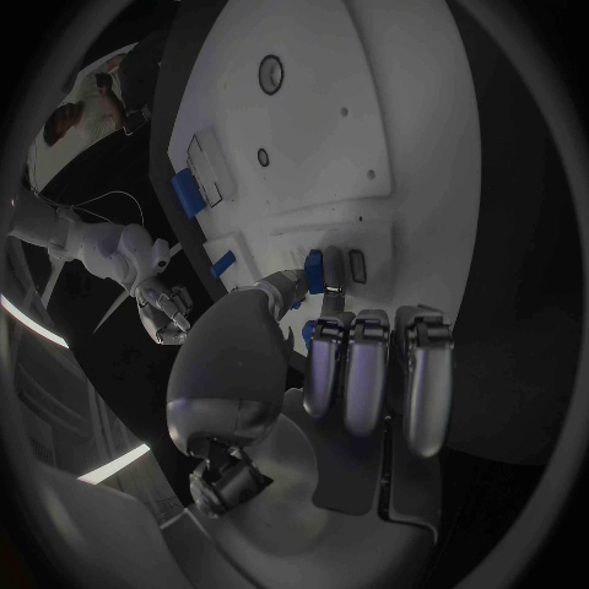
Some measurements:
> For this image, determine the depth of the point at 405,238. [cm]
The camera is separated from the point at 405,238 by 9.2 centimeters.
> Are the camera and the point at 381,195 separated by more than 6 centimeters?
yes
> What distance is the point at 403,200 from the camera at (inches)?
The depth of the point at 403,200 is 3.2 inches.
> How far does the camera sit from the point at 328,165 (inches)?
The estimated depth of the point at 328,165 from the camera is 3.5 inches.
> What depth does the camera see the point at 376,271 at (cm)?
Relative to the camera, the point at 376,271 sits at a depth of 11.1 centimeters.
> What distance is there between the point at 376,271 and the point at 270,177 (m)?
In the real scene, the point at 376,271 and the point at 270,177 are separated by 0.100 meters, point to point.
